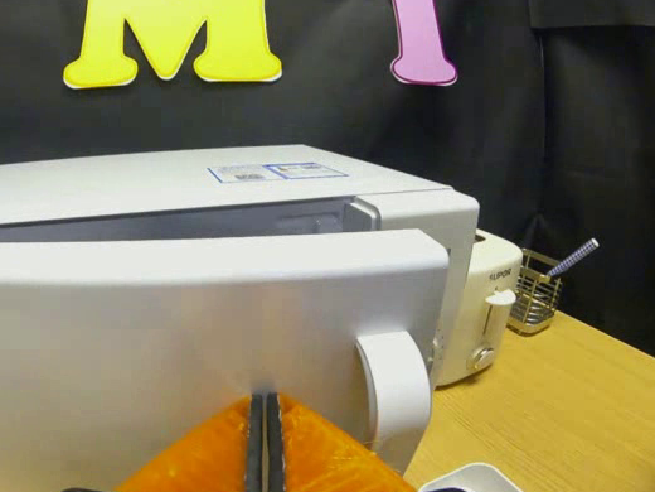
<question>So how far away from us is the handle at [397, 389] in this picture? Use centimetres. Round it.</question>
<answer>13 centimetres</answer>
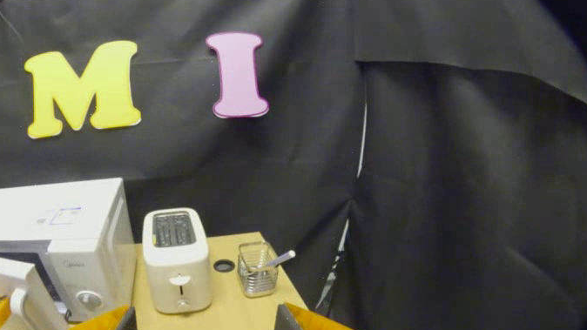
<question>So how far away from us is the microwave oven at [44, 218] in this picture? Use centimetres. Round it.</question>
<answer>33 centimetres</answer>
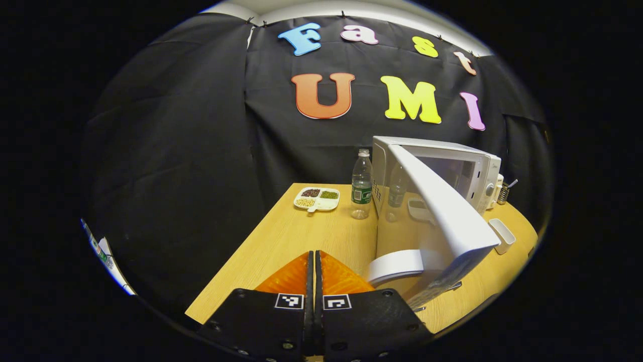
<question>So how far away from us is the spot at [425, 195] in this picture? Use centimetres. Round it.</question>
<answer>12 centimetres</answer>
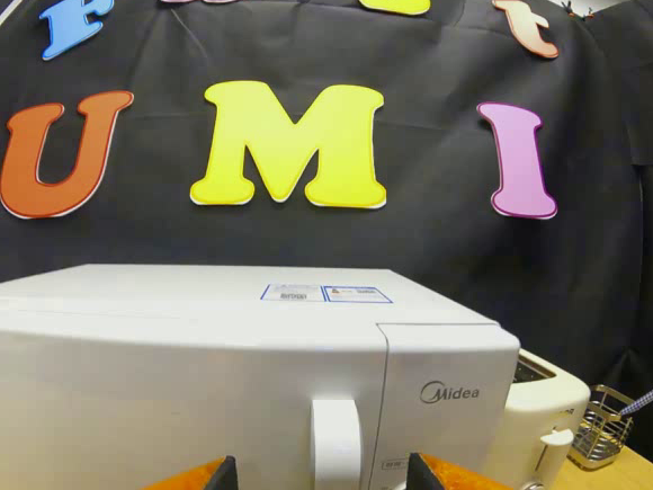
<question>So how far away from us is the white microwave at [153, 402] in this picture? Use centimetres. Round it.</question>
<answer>13 centimetres</answer>
